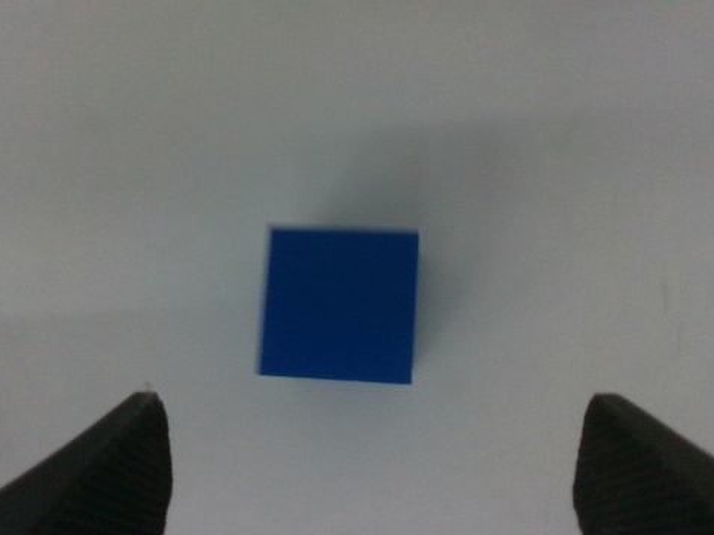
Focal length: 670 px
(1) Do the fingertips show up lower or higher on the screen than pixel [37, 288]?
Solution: Lower.
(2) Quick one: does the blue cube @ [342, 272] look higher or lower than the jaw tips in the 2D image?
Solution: Higher.
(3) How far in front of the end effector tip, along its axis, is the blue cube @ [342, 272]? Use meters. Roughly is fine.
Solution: 0.10 meters.
